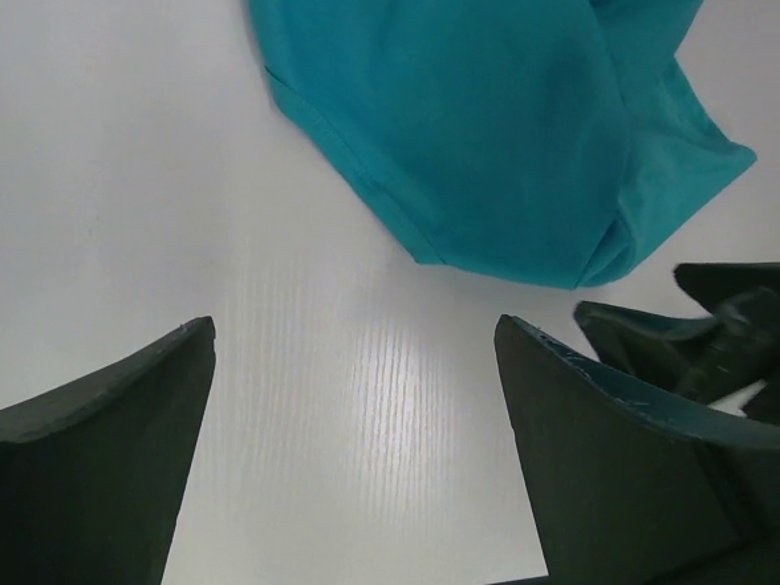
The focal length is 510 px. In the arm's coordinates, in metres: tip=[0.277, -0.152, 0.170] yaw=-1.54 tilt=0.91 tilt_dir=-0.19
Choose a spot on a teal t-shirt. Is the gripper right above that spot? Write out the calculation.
Teal t-shirt: at (462, 108)
Where the gripper would land: (283, 297)
Error right in the picture ~ 0.106 m
Error up in the picture ~ 0.113 m
Picture right, in the arm's axes = (cos(yaw), sin(yaw)) = (cos(-1.54), sin(-1.54)) = (0.031, -1.000)
Picture up, in the arm's axes = (-sin(yaw), cos(yaw)) = (1.000, 0.031)
Move = error right * picture right + error up * picture up = 0.106 * (0.031, -1.000) + 0.113 * (1.000, 0.031) = (0.116, -0.102) m
New position = tip + move = (0.277, -0.152) + (0.116, -0.102) = (0.393, -0.254) m
Length of the move = sqrt(0.116**2 + (-0.102)**2) = 0.154 m
Lined up (within 0.02 m)? 0.154 >= 0.02, so no
